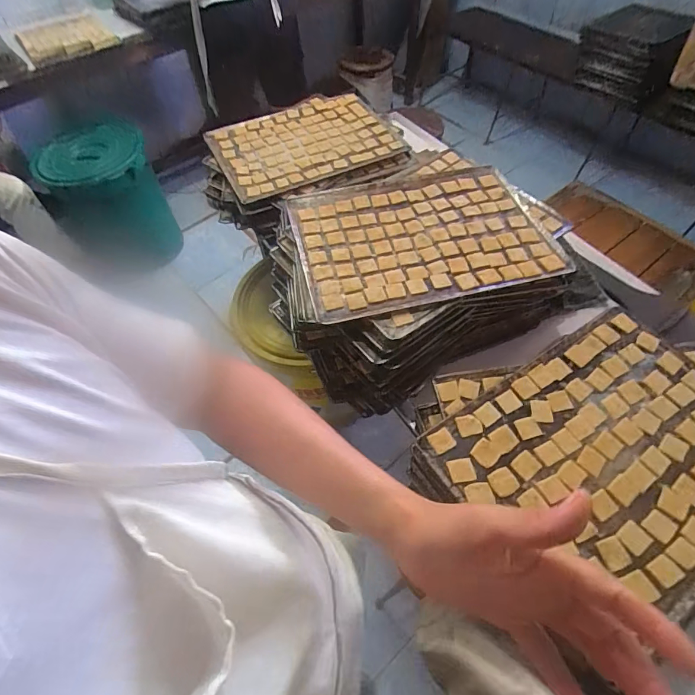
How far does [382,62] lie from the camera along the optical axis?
2.164 metres

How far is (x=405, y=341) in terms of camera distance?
648 mm

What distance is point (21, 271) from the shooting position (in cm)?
22.6

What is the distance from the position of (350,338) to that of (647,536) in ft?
1.560

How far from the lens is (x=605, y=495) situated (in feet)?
1.795

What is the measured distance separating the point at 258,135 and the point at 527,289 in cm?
83.3

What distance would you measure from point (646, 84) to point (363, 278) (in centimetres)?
230.0

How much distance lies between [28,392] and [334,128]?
1.095 m

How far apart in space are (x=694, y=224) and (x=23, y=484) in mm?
2932

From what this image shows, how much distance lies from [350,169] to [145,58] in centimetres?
163.2

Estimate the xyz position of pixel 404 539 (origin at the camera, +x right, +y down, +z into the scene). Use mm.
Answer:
(40, 135, 290)

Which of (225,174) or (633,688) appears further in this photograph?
(225,174)

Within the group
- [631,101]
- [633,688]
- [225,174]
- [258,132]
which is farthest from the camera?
[631,101]

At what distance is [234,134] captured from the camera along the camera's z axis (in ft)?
3.645

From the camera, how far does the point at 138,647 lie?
0.208 metres

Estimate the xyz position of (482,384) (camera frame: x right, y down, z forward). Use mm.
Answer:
(211, 58, 649)

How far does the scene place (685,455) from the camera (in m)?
0.580

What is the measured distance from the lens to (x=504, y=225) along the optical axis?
78.2 centimetres

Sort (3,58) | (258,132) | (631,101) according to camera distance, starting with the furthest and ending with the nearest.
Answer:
(631,101) > (3,58) > (258,132)

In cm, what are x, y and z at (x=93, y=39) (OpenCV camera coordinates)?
(-103.5, -125.2, 168.5)

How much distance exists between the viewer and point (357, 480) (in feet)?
1.084

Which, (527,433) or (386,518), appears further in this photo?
(527,433)

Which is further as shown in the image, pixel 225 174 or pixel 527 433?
pixel 225 174
